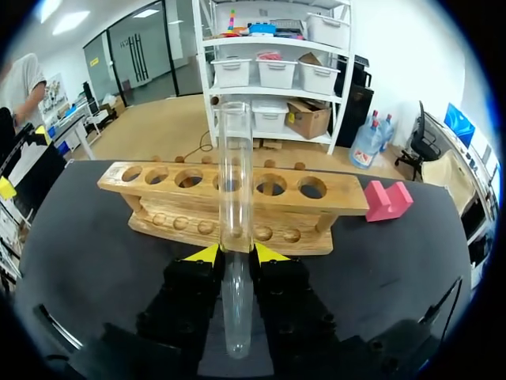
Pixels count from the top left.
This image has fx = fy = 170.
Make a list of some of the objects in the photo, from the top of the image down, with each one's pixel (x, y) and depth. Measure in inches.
- white plastic bin: [230, 73]; 40.9 in
- white plastic bin: [273, 74]; 39.3 in
- white plastic bin: [314, 78]; 37.9 in
- white storage shelf: [254, 89]; 43.8 in
- cardboard box: [118, 106]; 101.5 in
- white plastic bin: [269, 115]; 50.1 in
- cardboard box: [309, 119]; 47.6 in
- large blue water bottle: [368, 142]; 44.2 in
- wooden test tube rack: [295, 211]; 4.1 in

